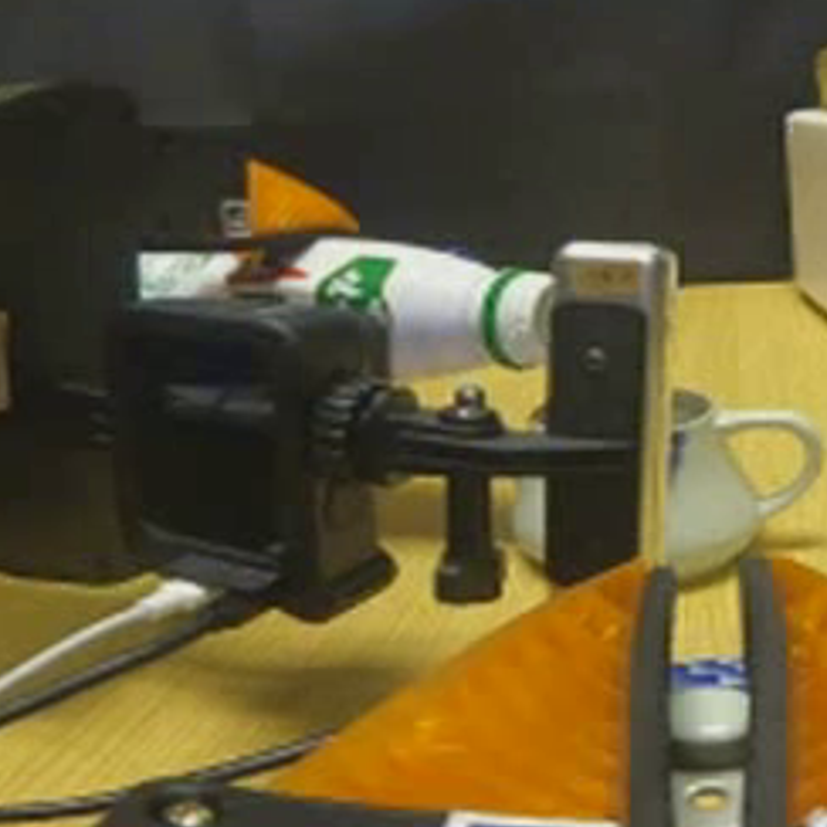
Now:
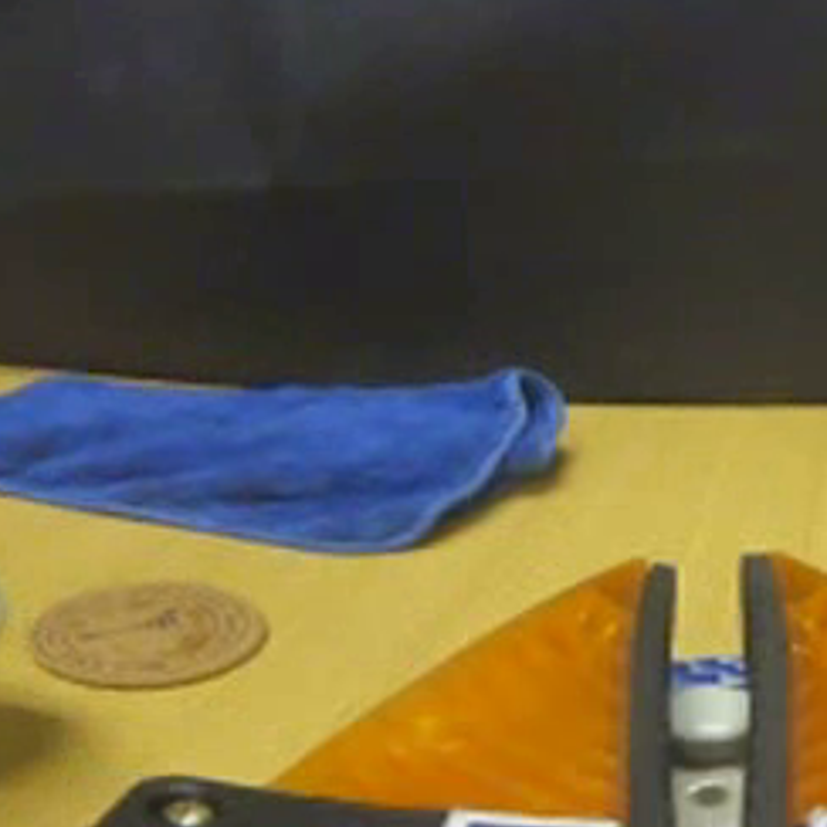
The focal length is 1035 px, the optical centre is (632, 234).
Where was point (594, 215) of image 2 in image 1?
[500, 134]
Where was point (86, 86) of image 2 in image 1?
[88, 50]
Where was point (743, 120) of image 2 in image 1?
[610, 58]
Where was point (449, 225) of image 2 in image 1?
[388, 147]
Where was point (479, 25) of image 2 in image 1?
out of view
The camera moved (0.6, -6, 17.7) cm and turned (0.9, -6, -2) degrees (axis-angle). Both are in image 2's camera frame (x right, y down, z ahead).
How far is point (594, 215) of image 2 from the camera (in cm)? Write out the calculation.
Same point in image 1: (500, 134)
Lens distortion: too large to triangulate
Depth ≈ 57.2 cm
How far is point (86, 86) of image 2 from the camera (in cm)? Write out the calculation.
Same point in image 1: (88, 50)
Lens distortion: too large to triangulate
Depth ≈ 60.6 cm
